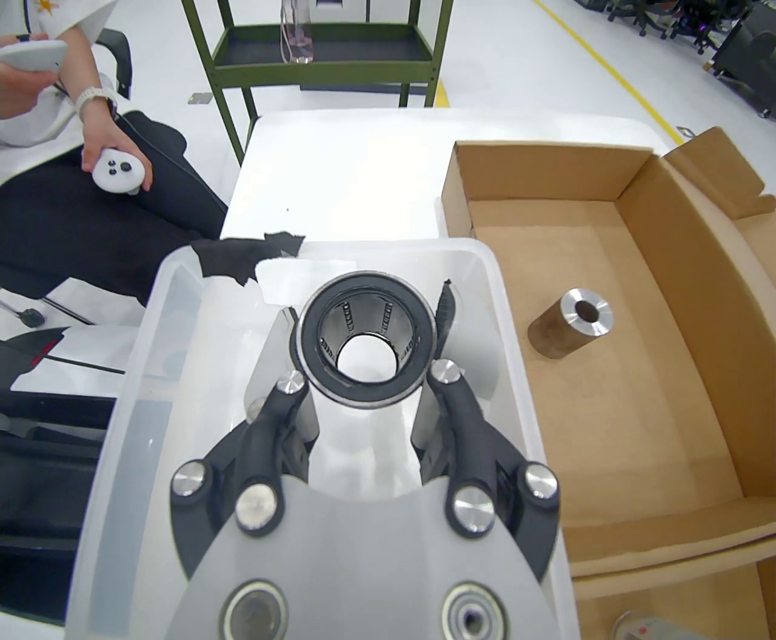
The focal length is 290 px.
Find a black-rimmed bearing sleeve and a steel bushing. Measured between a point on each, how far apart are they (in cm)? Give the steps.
Black-rimmed bearing sleeve: at (365, 396), depth ≈ 9.8 cm
Steel bushing: at (570, 330), depth ≈ 19.7 cm
Gap across the image ≈ 13.8 cm
Depth gap = 19.7 − 9.8 = 9.9 cm
Distance = √(gap across the image² + depth gap²) = √(13.8² + 9.9²) = 17.0 cm
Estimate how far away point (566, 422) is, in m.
0.211
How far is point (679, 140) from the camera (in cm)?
143.7
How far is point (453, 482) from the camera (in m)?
0.061
